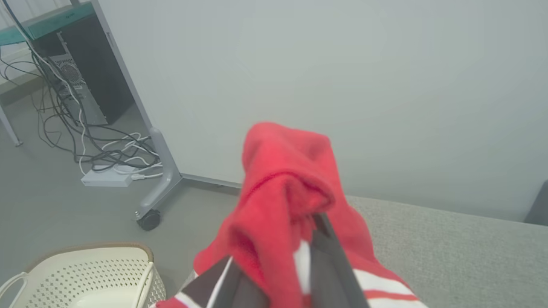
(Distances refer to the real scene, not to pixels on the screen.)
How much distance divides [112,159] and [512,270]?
122.4 centimetres

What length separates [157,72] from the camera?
2.315 feet

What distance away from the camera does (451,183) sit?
58.0 centimetres

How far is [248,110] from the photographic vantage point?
673mm

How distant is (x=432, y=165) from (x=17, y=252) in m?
1.14

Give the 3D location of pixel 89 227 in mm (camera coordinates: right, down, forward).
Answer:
(-575, 230, 937)

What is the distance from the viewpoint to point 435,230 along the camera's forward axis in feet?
0.94

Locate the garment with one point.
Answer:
[284,176]

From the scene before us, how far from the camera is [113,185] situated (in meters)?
1.11

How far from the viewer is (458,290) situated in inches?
8.96

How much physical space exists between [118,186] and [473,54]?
1.13m

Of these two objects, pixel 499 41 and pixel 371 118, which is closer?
pixel 499 41

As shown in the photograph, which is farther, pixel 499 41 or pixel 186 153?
pixel 186 153

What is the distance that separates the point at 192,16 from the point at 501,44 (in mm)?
530

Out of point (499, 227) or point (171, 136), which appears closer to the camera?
point (499, 227)

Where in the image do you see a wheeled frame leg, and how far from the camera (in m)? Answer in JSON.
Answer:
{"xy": [149, 217], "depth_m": 0.843}

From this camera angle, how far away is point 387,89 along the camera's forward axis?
52.2 centimetres

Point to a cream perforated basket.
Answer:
[89, 249]

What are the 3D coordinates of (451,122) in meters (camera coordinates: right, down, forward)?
(0.318, -0.057, 0.509)

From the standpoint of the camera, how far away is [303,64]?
1.833 feet
